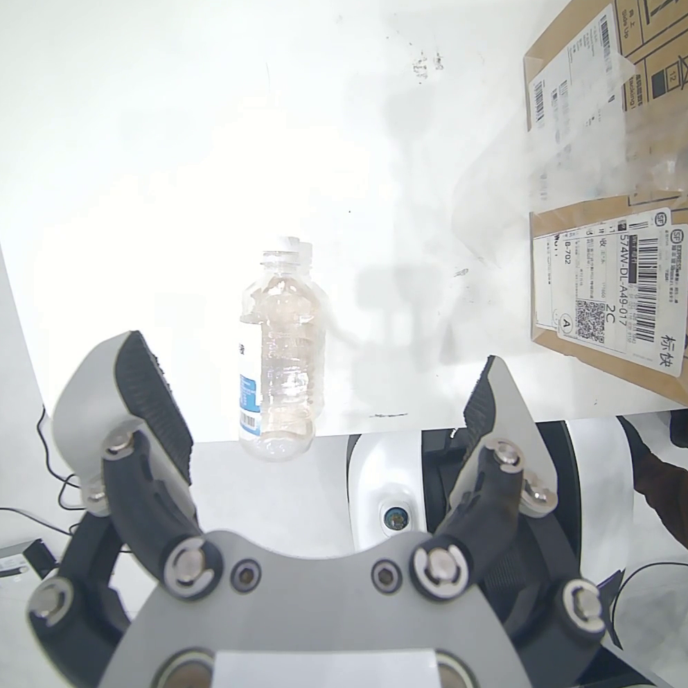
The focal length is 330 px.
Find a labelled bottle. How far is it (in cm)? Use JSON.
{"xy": [280, 320], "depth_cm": 26.6}
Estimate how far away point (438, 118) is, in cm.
26.3
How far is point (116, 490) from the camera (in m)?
0.072
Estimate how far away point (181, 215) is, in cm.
29.4
